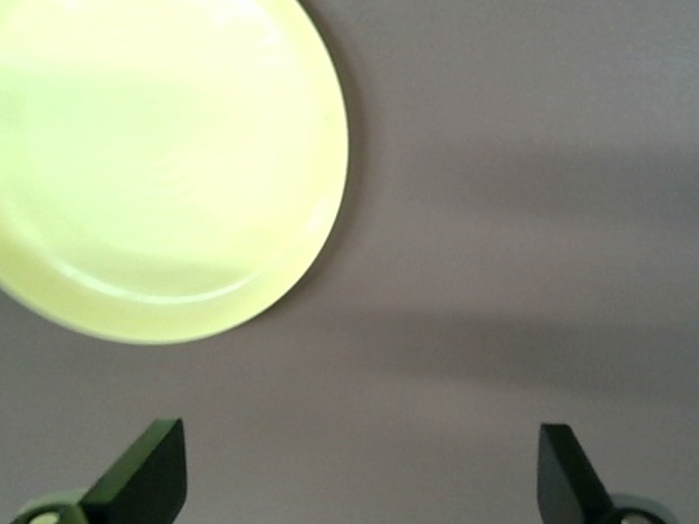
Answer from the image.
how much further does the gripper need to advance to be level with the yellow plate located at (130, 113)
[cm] 11 centimeters
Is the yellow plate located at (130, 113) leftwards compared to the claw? yes
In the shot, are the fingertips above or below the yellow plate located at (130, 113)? below
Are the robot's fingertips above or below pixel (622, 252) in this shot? below
